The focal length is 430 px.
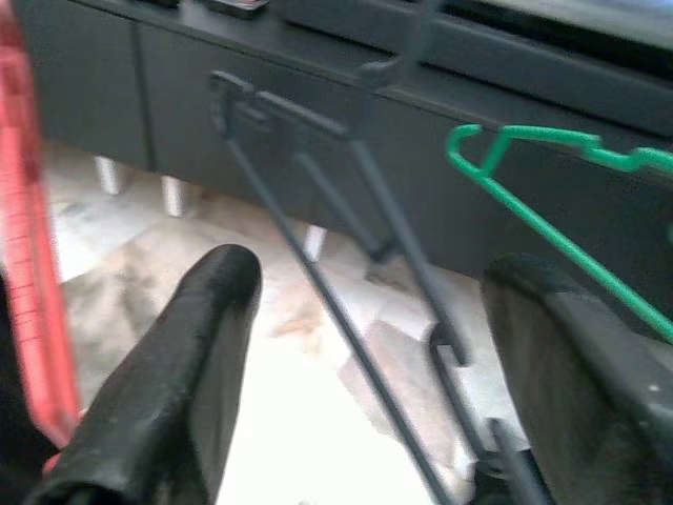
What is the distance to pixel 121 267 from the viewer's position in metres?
1.02

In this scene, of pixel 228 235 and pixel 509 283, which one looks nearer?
pixel 509 283

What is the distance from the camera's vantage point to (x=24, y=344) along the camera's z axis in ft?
0.62

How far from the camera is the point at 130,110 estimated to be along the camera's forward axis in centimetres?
86.2

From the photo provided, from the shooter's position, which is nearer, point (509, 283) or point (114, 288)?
point (509, 283)

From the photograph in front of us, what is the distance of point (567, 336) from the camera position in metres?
0.07

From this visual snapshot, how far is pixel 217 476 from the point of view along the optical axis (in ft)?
0.24

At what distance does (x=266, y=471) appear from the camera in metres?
0.78

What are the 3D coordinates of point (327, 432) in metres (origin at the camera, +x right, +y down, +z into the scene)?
(-0.025, 0.360, 0.847)

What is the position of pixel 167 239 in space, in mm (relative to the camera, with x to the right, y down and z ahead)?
(-451, -34, 1109)

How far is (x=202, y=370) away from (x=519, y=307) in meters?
0.06

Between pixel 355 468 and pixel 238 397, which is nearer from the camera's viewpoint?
pixel 238 397

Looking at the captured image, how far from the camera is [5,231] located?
8.61 inches

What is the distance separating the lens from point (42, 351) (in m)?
0.19

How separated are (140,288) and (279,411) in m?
0.44

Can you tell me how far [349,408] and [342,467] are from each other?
0.387 feet

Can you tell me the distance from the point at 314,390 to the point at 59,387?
75.4 centimetres
